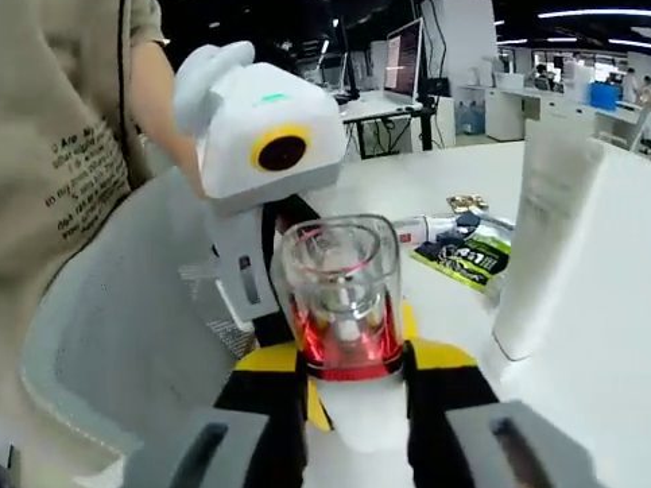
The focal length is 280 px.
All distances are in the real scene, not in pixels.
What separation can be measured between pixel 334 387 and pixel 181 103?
0.137 meters

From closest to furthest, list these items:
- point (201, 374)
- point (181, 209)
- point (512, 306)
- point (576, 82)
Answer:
point (512, 306) < point (201, 374) < point (181, 209) < point (576, 82)

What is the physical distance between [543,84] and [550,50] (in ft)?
4.852

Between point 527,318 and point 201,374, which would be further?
point 201,374

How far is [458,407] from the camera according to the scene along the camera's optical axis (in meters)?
0.063

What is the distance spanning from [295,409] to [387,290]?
4.9cm

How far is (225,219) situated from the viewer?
149mm

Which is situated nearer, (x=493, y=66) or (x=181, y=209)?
(x=181, y=209)

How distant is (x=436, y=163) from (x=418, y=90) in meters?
0.215

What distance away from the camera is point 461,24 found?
119.45 inches

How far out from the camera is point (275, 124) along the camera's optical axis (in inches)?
4.13

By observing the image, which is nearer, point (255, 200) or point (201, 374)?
point (255, 200)

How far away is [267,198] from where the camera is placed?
0.480 feet

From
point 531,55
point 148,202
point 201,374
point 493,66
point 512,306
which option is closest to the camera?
point 512,306

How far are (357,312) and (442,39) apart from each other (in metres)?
4.947

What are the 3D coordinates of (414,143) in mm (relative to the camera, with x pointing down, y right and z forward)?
(-782, 686, 2031)

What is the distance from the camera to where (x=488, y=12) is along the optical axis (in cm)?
285.4

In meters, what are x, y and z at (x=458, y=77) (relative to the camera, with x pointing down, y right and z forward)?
(-2.545, 2.004, 3.439)

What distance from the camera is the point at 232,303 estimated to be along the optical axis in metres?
0.140

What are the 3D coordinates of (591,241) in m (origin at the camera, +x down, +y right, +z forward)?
(0.008, 0.370, 0.268)

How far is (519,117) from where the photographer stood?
9.328 feet

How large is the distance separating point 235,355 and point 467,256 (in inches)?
11.36

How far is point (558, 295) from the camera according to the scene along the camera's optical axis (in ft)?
0.400
